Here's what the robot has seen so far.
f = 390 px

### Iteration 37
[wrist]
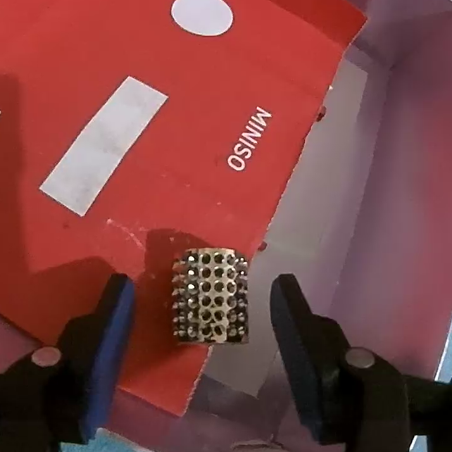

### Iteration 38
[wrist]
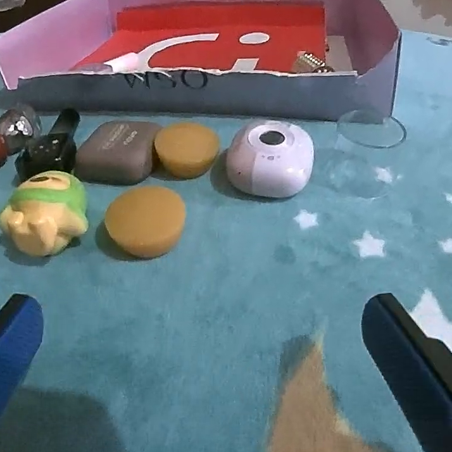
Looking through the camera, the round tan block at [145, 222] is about 17 centimetres away.
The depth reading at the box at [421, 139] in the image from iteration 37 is 15 centimetres.
